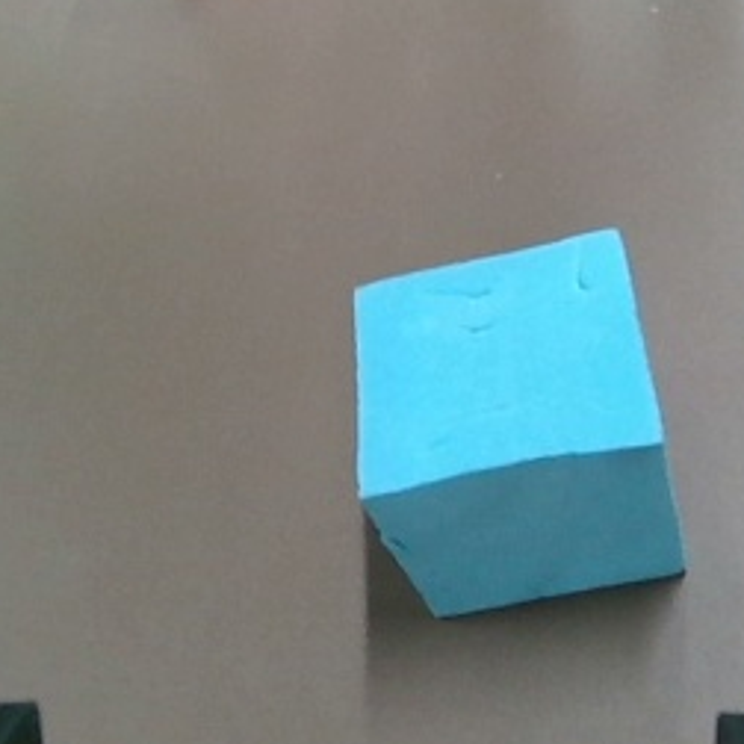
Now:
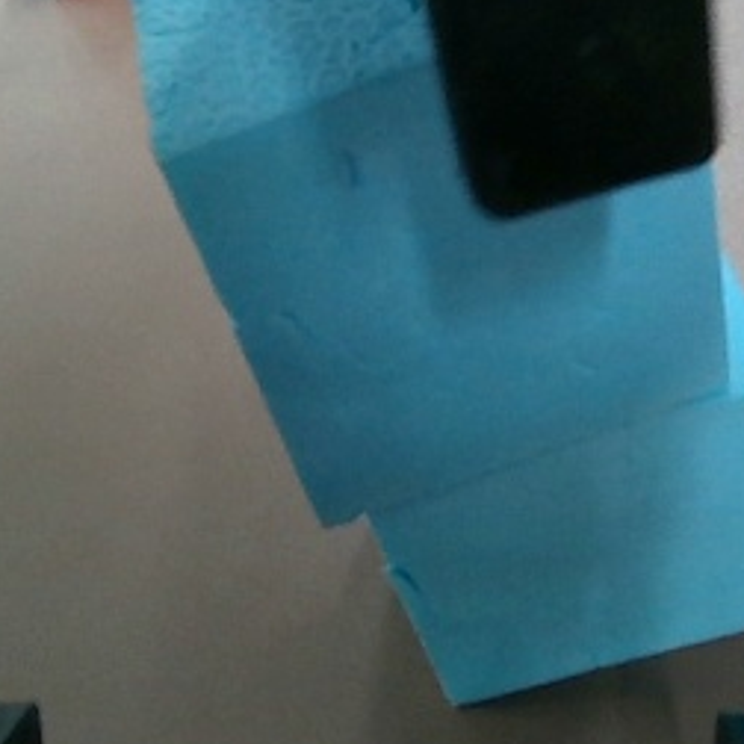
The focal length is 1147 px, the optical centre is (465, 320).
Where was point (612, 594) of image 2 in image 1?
[543, 547]
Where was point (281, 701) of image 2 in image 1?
[311, 596]
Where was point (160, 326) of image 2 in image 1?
[228, 277]
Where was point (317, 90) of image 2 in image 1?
moved
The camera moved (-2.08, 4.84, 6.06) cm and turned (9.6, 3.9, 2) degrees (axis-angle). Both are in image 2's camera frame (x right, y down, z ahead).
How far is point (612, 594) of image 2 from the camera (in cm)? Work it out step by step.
Same point in image 1: (543, 547)
Lens distortion: small
Corrected for the turn = (543, 547) rotated by (-9.6, -3.9, -2) degrees = (478, 753)
Shift in y = 753 - 594 = 159 px
Pixels from centre = 753 - 320 = 433 px
Depth = (focal length * move down - pixels from centre * move ahead) / shift = (1147 * 4.84 - 433 * 6.06) / 159 = (5551.48 - 2623.98) / 159 = 2927.5 / 159 = 18.4 cm
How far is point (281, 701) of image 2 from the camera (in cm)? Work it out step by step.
Same point in image 1: (311, 596)
Lens distortion: small
Corrected for the turn = (311, 596) rotated by (-9.6, -3.9, -2) degrees = (233, 822)
Shift in y = 822 - 701 = 121 px
Pixels from centre = 822 - 320 = 502 px
Depth = (focal length * move down - pixels from centre * move ahead) / shift = (1147 * 4.84 - 502 * 6.06) / 121 = (5551.48 - 3042.12) / 121 = 2509.36 / 121 = 20.7 cm
